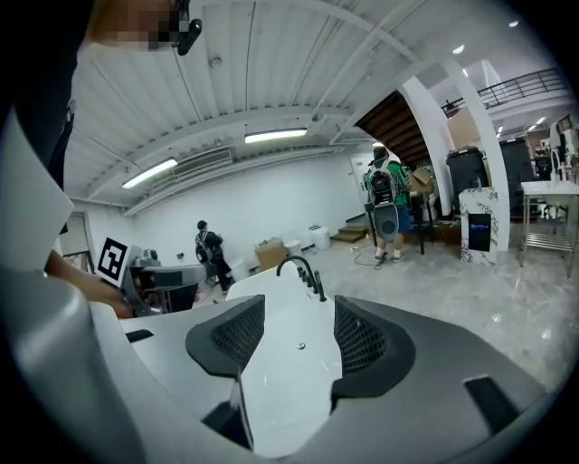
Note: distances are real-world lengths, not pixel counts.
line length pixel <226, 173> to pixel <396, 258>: 3.690 metres
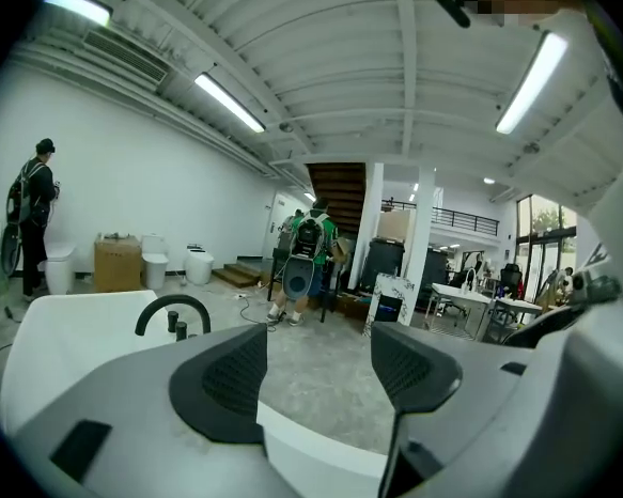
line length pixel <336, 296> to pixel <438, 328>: 1.575 metres
